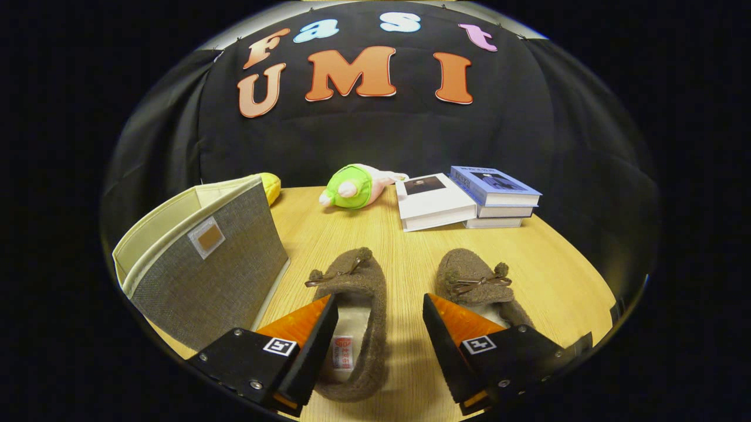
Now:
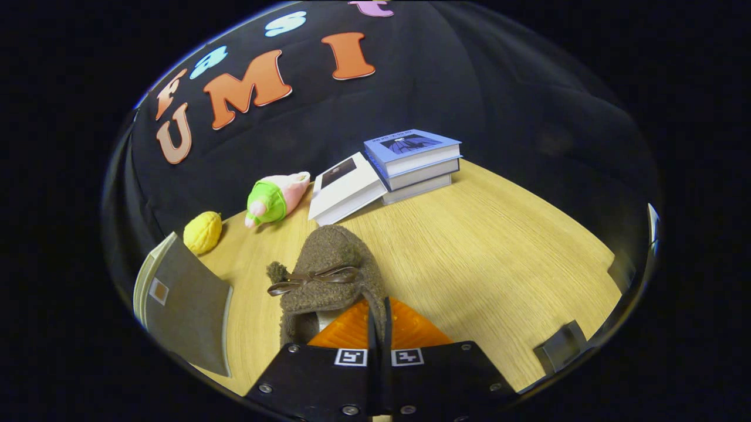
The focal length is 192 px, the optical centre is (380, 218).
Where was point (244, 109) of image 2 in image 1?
[344, 92]
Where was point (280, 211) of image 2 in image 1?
[362, 201]
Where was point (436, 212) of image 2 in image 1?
[509, 245]
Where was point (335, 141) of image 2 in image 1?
[419, 155]
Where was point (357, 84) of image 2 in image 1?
[454, 108]
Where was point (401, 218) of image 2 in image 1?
[481, 242]
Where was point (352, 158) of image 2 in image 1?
[436, 176]
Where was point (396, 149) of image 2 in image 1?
[491, 184]
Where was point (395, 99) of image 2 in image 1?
[482, 134]
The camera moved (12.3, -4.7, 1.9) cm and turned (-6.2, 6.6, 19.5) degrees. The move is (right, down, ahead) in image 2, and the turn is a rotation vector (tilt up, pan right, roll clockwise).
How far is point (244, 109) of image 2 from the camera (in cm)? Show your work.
Match in image 1: (344, 92)
Lens distortion: too large to triangulate
Depth by eye ≈ 45.2 cm
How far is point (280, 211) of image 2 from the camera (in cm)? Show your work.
Match in image 1: (362, 201)
Lens distortion: too large to triangulate
Depth by eye ≈ 40.9 cm
